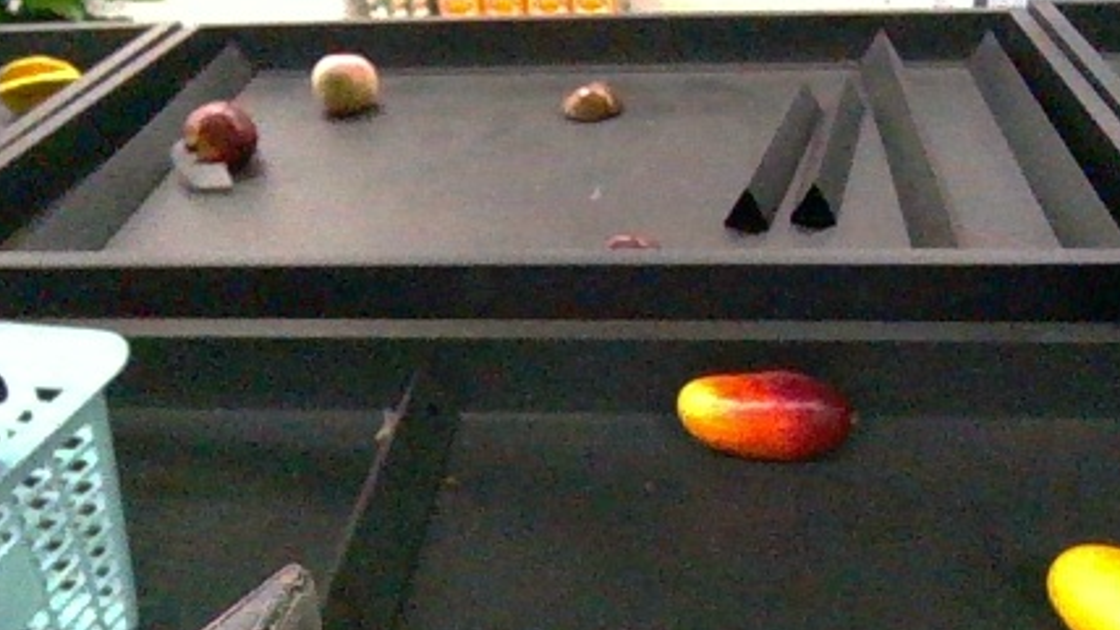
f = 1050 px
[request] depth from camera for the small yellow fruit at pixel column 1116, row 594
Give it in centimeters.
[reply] 58.4 centimeters
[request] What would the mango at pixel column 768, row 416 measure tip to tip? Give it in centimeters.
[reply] 12.9 centimeters
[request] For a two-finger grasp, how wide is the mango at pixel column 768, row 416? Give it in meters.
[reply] 0.063 meters
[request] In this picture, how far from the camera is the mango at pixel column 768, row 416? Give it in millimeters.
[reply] 742 millimeters
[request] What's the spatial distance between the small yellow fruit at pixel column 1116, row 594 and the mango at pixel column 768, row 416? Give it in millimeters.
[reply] 258 millimeters
